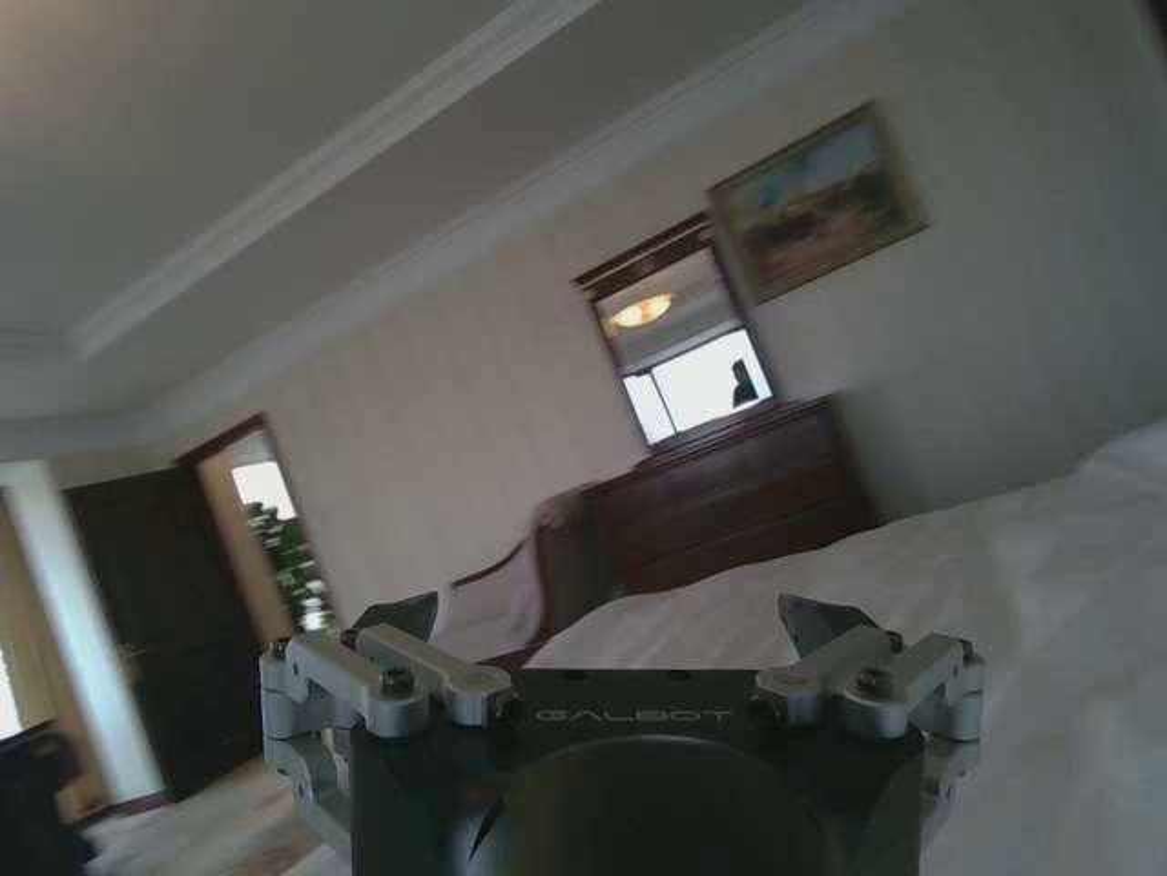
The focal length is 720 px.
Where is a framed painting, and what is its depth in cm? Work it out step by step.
Location: (814, 198)
Edges: (785, 147), (840, 266)
Size in the image = √((840 − 785)² + (266 − 147)²) = 131 px
Actual size ≈ 61.0 cm
Distance from the camera = focal length × actual size ÷ size in the image = 720 × 61.0 ÷ 131 = 335.3 cm
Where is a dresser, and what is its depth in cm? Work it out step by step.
Location: (730, 504)
Edges: (604, 550), (848, 453)
Size in the image = √((848 − 604)² + (550 − 453)²) = 263 px
Actual size ≈ 114.4 cm
Distance from the camera = focal length × actual size ÷ size in the image = 720 × 114.4 ÷ 263 = 313.2 cm
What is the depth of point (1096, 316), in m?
2.89
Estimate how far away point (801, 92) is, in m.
3.23
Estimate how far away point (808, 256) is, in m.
3.29
